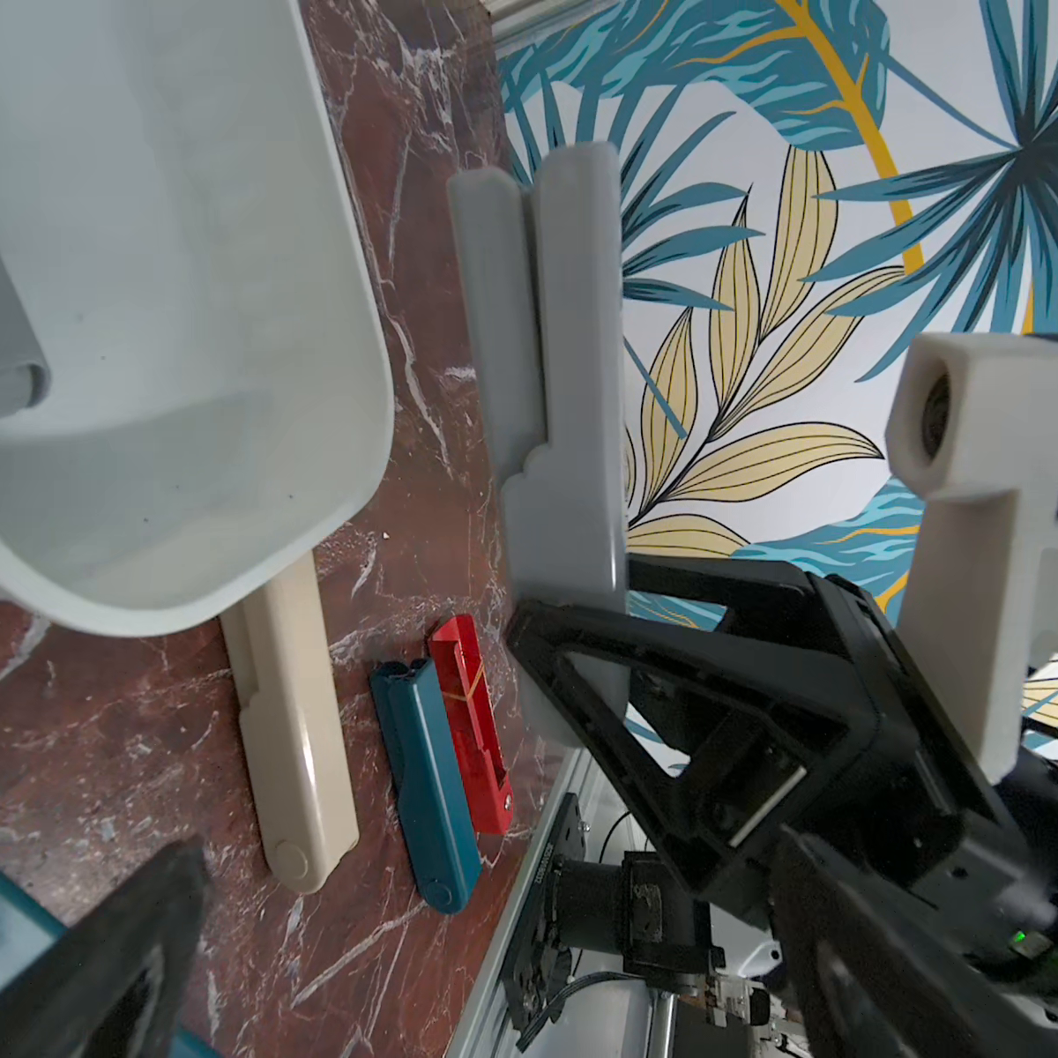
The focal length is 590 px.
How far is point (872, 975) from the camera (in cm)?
7.3
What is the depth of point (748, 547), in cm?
69.5
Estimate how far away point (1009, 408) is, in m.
0.114
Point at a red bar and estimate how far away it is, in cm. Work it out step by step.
Location: (453, 644)
Endpoints: (448, 620), (495, 833)
Apparent size = √((495 − 448)² + (833 − 620)²) = 218 px
Real size ≈ 14.0 cm
Depth = focal length × real size ÷ apparent size = 590 × 14.0 ÷ 218 = 37.9 cm
